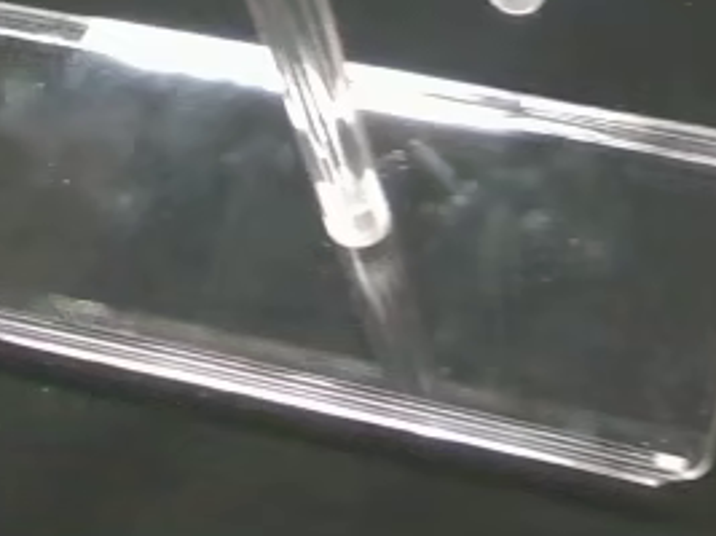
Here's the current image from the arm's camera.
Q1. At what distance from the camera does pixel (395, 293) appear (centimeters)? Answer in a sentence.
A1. In this image, the depth of pixel (395, 293) is roughly 40.8 centimeters.

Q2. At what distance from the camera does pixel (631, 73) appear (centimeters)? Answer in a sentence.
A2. In this image, the depth of pixel (631, 73) is roughly 43.3 centimeters.

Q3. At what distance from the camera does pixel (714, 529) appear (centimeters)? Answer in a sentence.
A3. In this image, the depth of pixel (714, 529) is roughly 36.4 centimeters.

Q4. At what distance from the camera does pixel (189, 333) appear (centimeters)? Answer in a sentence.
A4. In this image, the depth of pixel (189, 333) is roughly 41.3 centimeters.

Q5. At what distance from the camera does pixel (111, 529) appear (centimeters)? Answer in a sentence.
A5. In this image, the depth of pixel (111, 529) is roughly 39.1 centimeters.

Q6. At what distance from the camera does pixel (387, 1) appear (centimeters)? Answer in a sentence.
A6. In this image, the depth of pixel (387, 1) is roughly 46.0 centimeters.

